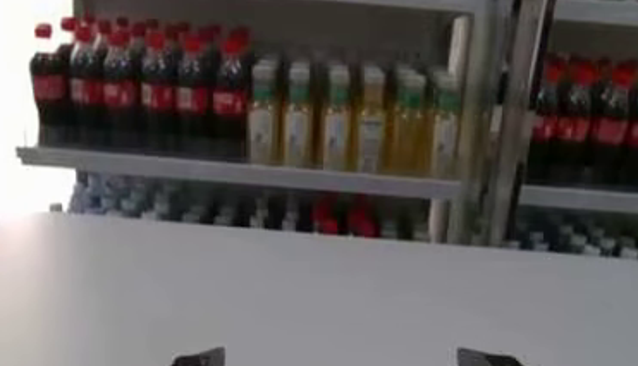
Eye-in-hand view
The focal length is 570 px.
1. How far does the camera sit from pixel x=611, y=225?
a) 139.9 cm
b) 81.6 cm
a
2. what's the real distance pixel x=547, y=93 to pixel x=611, y=225
a) 86.2 cm
b) 48.4 cm
b
3. pixel x=547, y=93 further than 200 cm from cam
a) No
b) Yes
a
4. Work out how far pixel x=279, y=330 is from the camera's viewpoint.
a) 78.8 cm
b) 42.8 cm
b
5. Estimate the distance from the camera to pixel x=78, y=78.
a) 274.2 cm
b) 110.1 cm
c) 173.8 cm
b
6. Need the farther of pixel x=637, y=172 and pixel x=607, y=31 from the camera.
a) pixel x=637, y=172
b) pixel x=607, y=31
b
7. Let me know the depth of pixel x=353, y=205.
a) 131.0 cm
b) 69.9 cm
a
